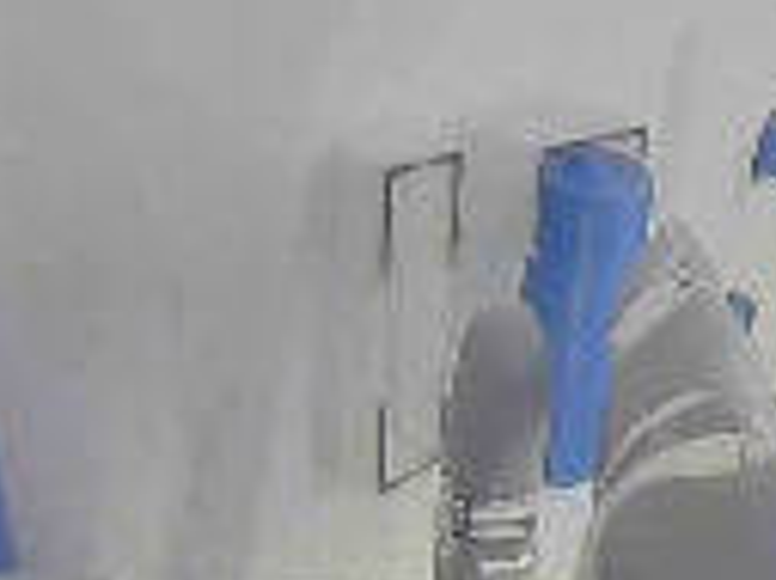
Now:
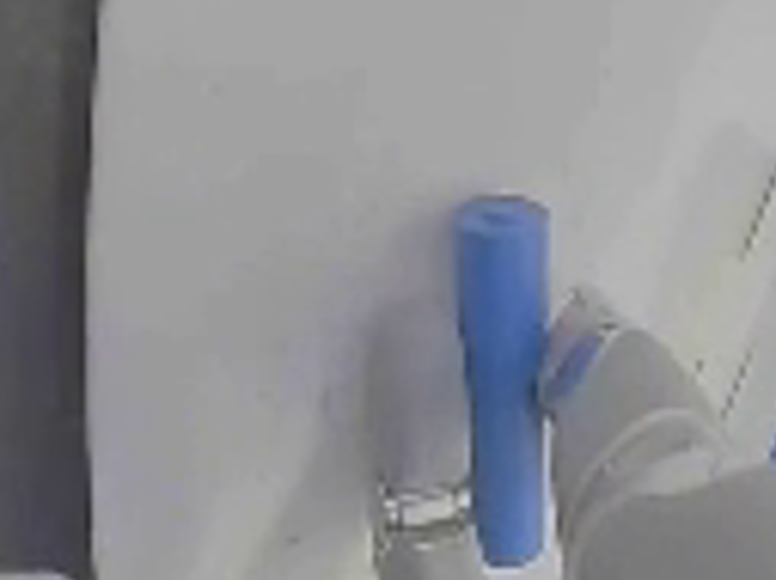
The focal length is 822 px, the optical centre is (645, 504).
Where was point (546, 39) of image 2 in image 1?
[63, 184]
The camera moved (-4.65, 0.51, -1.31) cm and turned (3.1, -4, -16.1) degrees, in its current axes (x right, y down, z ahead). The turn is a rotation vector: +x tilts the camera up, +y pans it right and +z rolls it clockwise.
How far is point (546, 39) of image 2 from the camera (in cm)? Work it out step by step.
In image 1: (63, 184)
Lens distortion: too large to triangulate
Depth by eye ≈ 11.3 cm
